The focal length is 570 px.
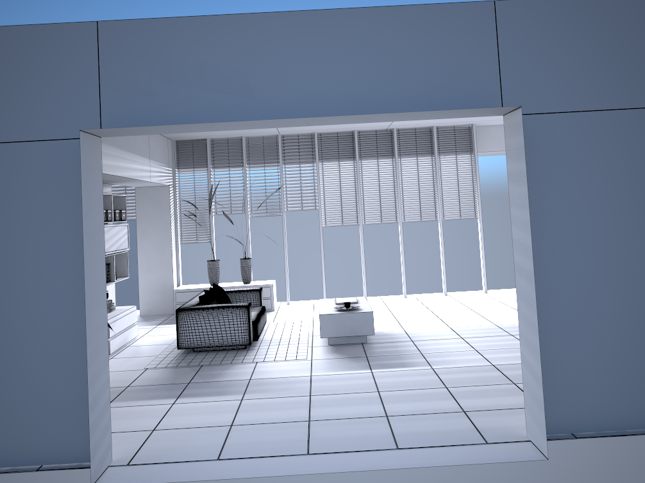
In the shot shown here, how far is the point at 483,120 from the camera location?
385 inches

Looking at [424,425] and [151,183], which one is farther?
[151,183]

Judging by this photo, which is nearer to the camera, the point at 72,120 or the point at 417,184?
the point at 72,120

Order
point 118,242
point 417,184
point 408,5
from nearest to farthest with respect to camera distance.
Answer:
point 408,5
point 118,242
point 417,184

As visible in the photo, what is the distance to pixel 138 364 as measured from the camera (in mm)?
6615

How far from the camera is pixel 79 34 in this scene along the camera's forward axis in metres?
3.87

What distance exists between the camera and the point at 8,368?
3.99 metres

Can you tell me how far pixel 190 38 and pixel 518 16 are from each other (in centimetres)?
234

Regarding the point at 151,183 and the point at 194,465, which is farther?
the point at 151,183

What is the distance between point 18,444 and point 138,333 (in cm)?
442

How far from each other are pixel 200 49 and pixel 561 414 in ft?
11.7

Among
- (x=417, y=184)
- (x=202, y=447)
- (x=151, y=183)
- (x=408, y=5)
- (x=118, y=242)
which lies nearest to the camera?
(x=408, y=5)

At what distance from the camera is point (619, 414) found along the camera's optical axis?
4041 millimetres

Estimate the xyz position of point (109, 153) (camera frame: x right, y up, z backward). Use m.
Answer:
(-2.66, 1.10, -6.97)

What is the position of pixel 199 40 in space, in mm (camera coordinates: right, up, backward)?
(-876, 1425, -3878)

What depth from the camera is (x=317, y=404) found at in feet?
16.2

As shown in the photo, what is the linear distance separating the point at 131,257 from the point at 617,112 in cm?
1834

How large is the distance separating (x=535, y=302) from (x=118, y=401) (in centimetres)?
375

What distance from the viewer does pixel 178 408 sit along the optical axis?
503 cm

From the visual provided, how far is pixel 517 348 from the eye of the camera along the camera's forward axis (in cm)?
634

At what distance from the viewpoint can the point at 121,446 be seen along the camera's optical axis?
4.27 m

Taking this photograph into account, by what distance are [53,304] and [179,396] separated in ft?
5.87

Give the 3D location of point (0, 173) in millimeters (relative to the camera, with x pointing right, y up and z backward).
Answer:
(-2251, 477, -3917)
